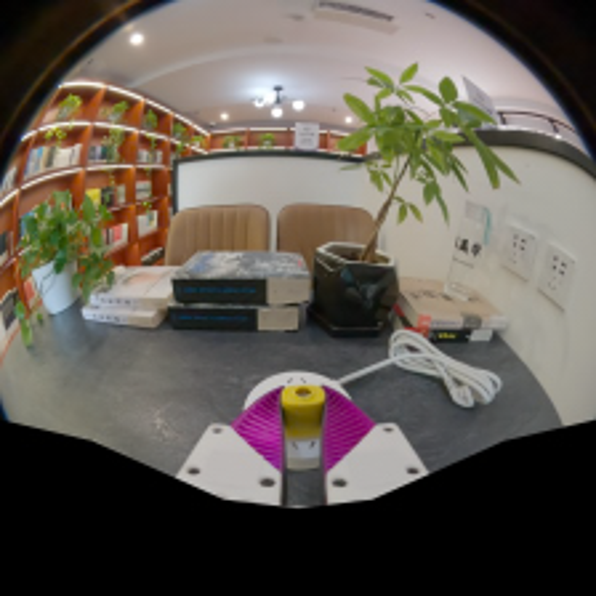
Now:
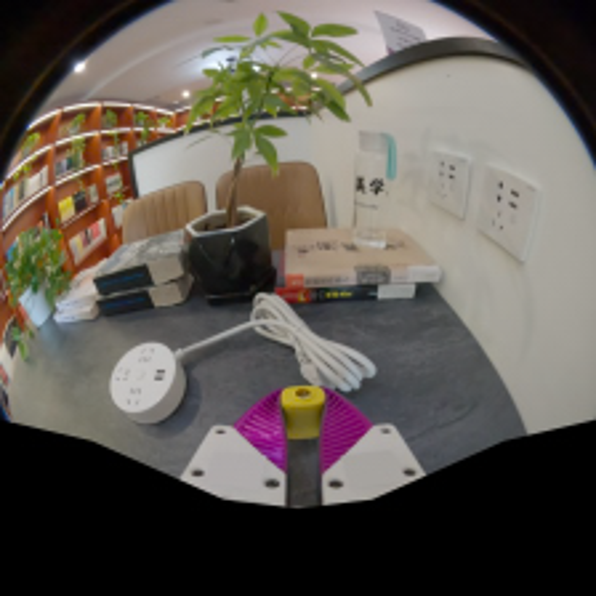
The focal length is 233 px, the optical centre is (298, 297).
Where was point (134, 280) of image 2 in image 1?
[240, 295]
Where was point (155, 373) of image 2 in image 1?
hidden
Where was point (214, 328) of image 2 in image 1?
[350, 360]
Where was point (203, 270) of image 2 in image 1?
[342, 299]
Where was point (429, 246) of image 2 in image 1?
[496, 300]
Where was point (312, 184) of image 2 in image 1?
[369, 233]
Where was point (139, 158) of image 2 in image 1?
[184, 168]
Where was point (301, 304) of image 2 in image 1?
hidden
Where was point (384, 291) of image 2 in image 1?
[475, 335]
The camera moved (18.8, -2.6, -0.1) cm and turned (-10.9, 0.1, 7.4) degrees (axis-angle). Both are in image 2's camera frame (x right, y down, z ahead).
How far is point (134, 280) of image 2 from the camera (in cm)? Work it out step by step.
In image 1: (240, 295)
Lens distortion: too large to triangulate
Estimated depth ≈ 31.5 cm
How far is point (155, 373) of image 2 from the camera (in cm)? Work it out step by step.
In image 1: hidden, so can't triangulate
Estimated depth ≈ 20.7 cm
